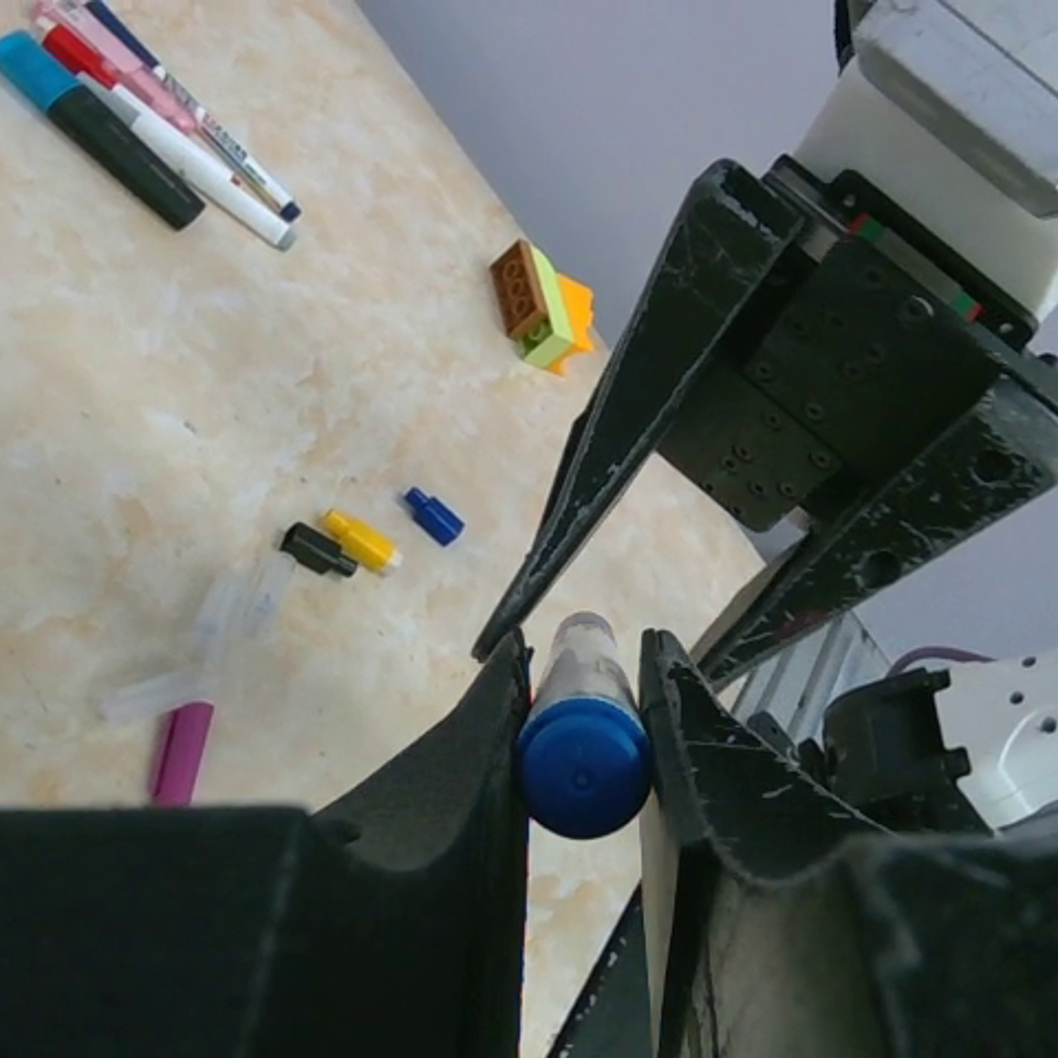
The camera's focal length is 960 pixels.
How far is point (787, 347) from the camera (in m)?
0.207
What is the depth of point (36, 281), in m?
0.394
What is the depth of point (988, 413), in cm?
17.8
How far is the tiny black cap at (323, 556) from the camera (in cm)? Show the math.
Physical size ≈ 3.4 cm
Edge pixels: (286, 531), (350, 574)
Apparent size = √((350 − 286)² + (574 − 531)²) = 77 px
Distance from the camera = focal length × physical size ÷ apparent size = 960 × 3.4 ÷ 77 = 42.4 cm
